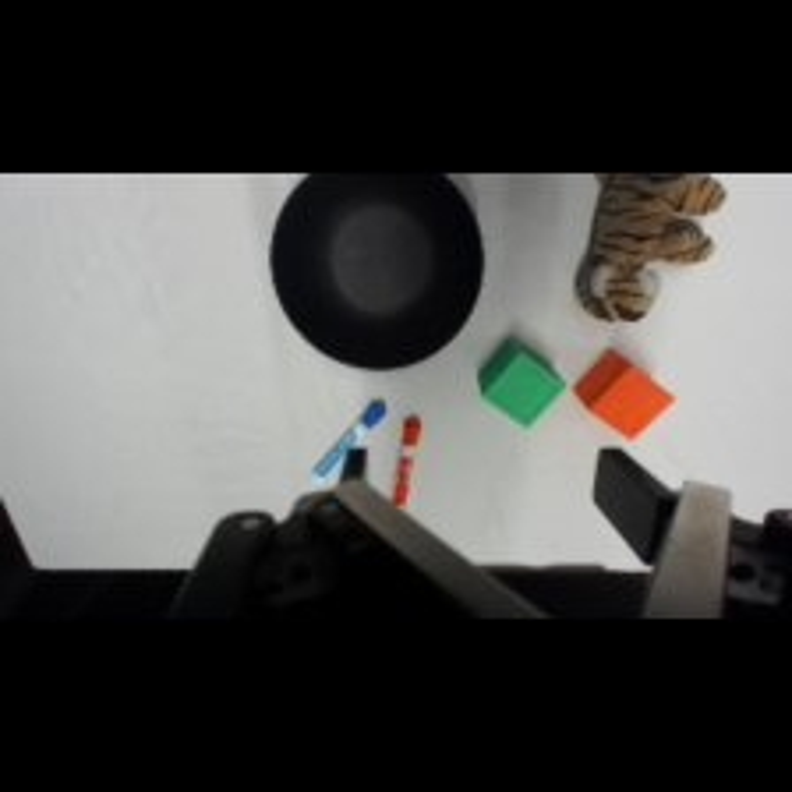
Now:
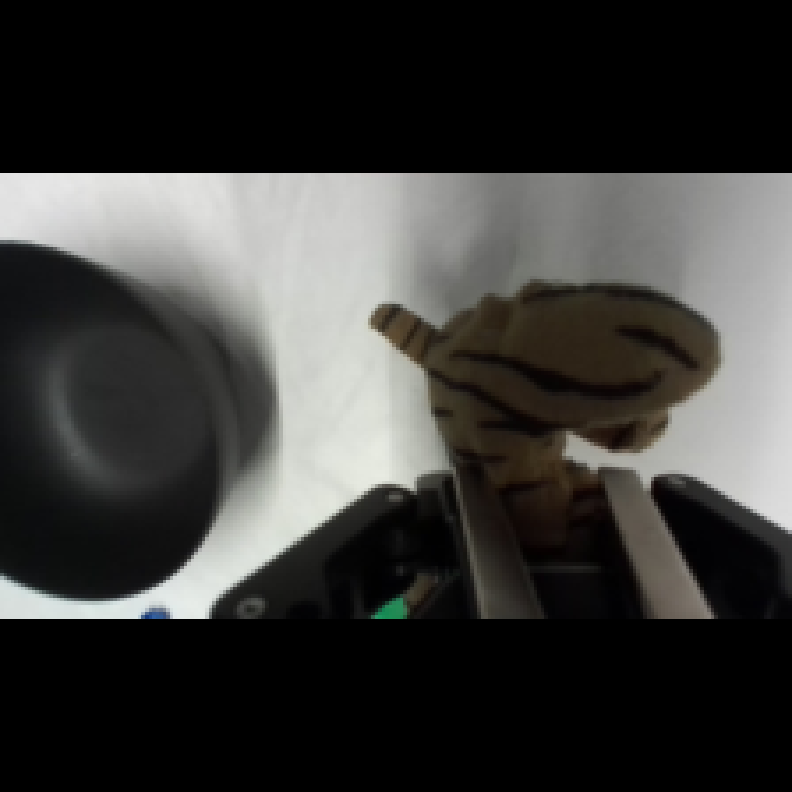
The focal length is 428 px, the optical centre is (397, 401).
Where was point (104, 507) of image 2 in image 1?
[360, 327]
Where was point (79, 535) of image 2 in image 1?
[356, 340]
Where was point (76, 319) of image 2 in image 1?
[351, 203]
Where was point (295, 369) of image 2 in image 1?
[487, 233]
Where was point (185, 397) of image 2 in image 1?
[414, 254]
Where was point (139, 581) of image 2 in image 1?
[413, 355]
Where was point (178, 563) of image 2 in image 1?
[446, 338]
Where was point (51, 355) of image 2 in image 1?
[331, 228]
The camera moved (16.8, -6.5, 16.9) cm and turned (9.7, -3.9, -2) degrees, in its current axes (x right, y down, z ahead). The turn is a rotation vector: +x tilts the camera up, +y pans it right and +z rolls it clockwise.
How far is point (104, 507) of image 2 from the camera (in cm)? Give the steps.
Match in image 1: (360, 327)
Lens distortion: small
With the camera's turn undone = (360, 327) rotated by (-9.7, 3.9, 2) degrees = (391, 400)
Shift in x = 391 - 104 = 287 px
Pixels from centre = 391 - 397 = -6 px
Depth = (focal length × move right - pixels from centre × move ahead) / shift = (428 × 16.8 - (-6) × 16.9) / 287 = (7190.4 - (-101.4)) / 287 = 7291.8 / 287 = 25.4 cm
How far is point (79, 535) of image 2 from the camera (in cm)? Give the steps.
Match in image 1: (356, 340)
Lens distortion: small
With the camera's turn undone = (356, 340) rotated by (-9.7, 3.9, 2) degrees = (386, 412)
Shift in x = 386 - 79 = 307 px
Pixels from centre = 386 - 397 = -11 px
Depth = (focal length × move right - pixels from centre × move ahead) / shift = (428 × 16.8 - (-11) × 16.9) / 307 = (7190.4 - (-185.9)) / 307 = 7376.3 / 307 = 24.0 cm
